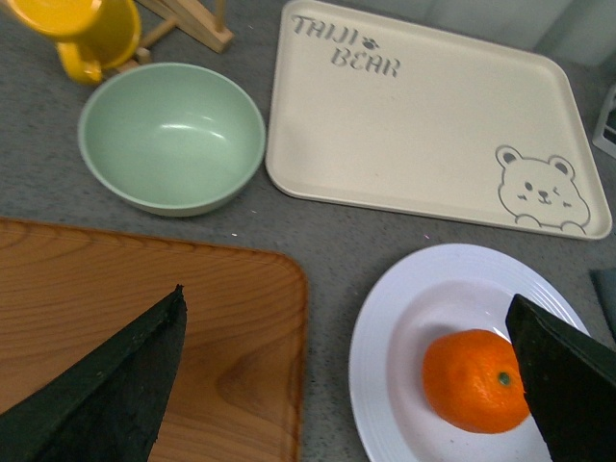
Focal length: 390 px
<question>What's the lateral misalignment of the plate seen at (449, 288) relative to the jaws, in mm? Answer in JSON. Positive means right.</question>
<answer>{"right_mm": 111}</answer>
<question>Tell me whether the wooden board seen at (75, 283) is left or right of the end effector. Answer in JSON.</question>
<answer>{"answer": "left"}</answer>
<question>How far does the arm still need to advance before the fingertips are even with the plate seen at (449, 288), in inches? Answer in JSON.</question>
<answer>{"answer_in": 7.1}</answer>
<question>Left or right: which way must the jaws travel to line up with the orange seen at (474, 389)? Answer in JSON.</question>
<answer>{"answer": "right"}</answer>
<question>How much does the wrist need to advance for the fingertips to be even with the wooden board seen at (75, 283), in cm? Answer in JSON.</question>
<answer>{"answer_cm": 14.2}</answer>
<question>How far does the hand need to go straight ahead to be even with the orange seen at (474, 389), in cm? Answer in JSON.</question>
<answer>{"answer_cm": 8.7}</answer>
